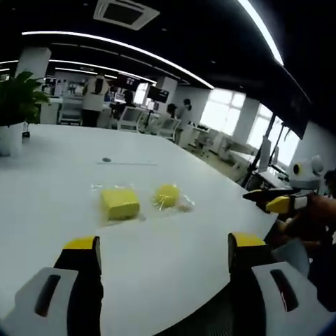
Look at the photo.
Which lies at the greater depth: the squarer block at 119,203 or the rounder block at 167,195?
The rounder block.
Need depth of the spot at pixel 87,76 from the camera.
4.62 m.
Can you tell if the spot at pixel 102,90 is more than 1 m away from the camera?
Yes.
